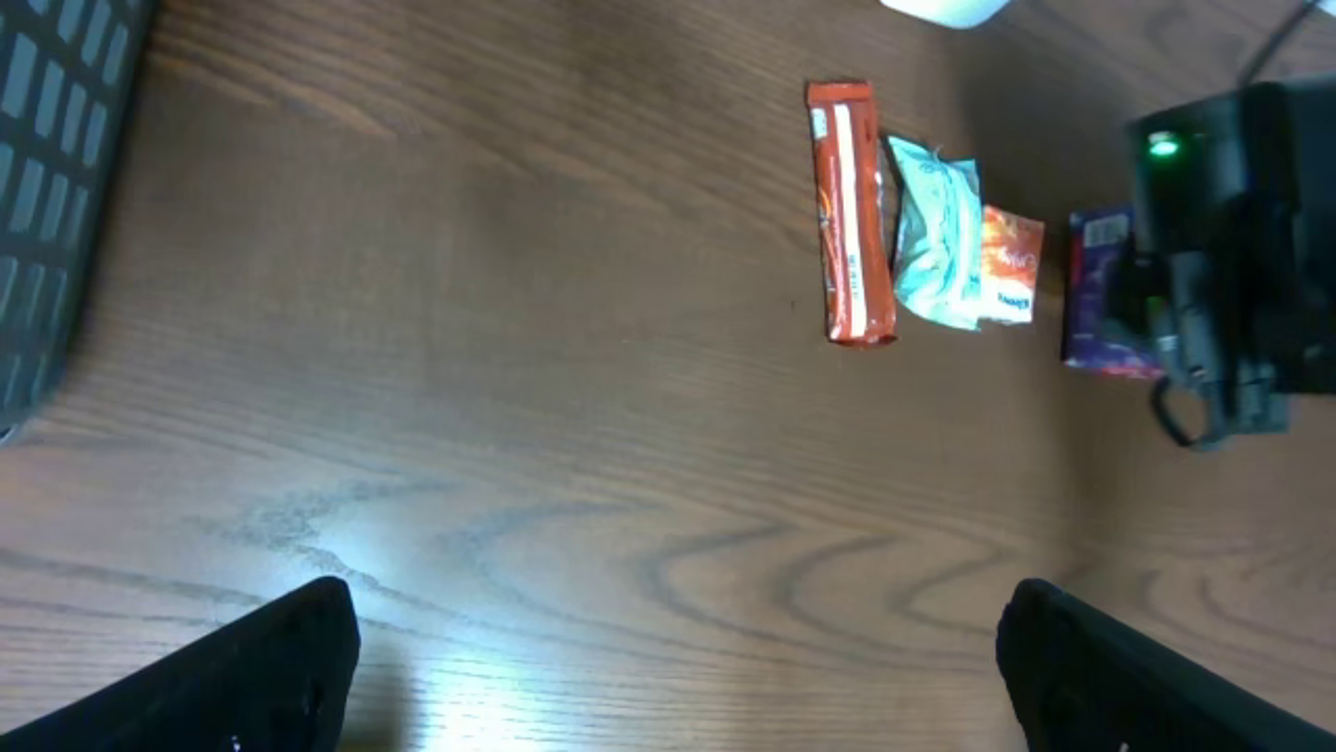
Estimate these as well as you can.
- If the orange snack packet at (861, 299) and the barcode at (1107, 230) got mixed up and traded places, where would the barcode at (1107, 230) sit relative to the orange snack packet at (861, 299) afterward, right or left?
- left
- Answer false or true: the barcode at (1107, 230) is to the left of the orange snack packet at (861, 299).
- false
